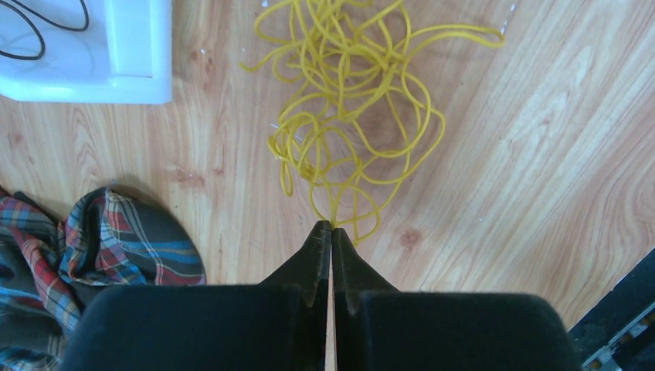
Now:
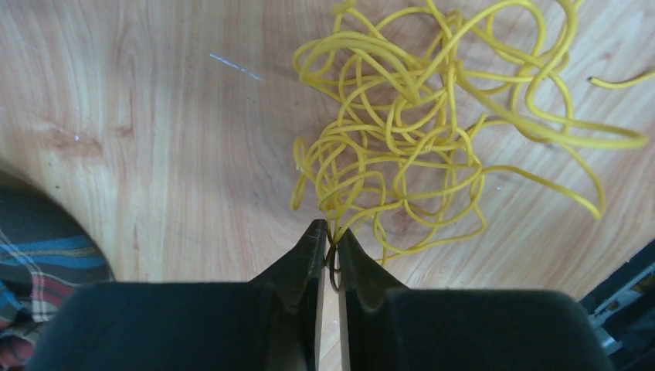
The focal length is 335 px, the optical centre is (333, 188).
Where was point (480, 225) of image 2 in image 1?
[470, 249]
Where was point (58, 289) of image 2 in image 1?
[170, 277]
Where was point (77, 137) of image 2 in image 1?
[191, 175]
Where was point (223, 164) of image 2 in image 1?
[279, 194]
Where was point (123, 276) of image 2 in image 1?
[211, 272]
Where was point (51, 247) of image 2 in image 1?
[169, 247]
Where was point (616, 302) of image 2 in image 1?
[629, 335]
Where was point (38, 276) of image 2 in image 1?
[160, 266]
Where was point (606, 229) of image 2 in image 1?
[583, 259]
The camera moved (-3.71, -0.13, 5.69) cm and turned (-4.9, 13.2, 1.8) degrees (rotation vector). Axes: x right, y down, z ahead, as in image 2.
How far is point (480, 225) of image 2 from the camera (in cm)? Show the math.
Same point in image 1: (470, 249)
Lens distortion: small
Without the rotation = (470, 249) rotated by (4.9, -13.2, -1.8) degrees = (387, 214)
Shift in x = 387 - 480 = -93 px
Pixels from centre = 387 - 333 = 54 px
Depth = (focal length * move right - pixels from centre * move ahead) / shift = (335 * (-3.71) - 54 * 5.69) / (-93) = (-1242.85 - 307.26) / (-93) = -1550.11 / (-93) = 16.7 cm
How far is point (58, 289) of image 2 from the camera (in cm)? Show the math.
Same point in image 1: (170, 277)
Lens distortion: small
Without the rotation = (170, 277) rotated by (4.9, -13.2, -1.8) degrees = (69, 265)
Shift in y = 265 - 289 = -24 px
Pixels from centre = 265 - 188 = 77 px
Depth = (focal length * move down - pixels from centre * move ahead) / shift = (335 * (-0.13) - 77 * 5.69) / (-24) = (-43.55 - 438.13) / (-24) = -481.68 / (-24) = 20.1 cm
